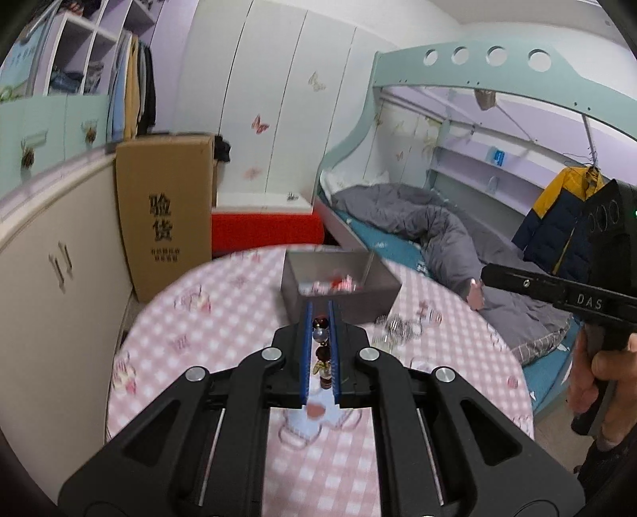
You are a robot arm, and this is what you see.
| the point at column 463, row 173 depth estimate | 184cm. |
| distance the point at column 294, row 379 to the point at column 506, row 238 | 202cm. |
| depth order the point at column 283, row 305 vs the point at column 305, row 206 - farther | The point at column 305, row 206. |
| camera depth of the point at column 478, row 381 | 25cm. |
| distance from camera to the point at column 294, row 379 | 7cm. |
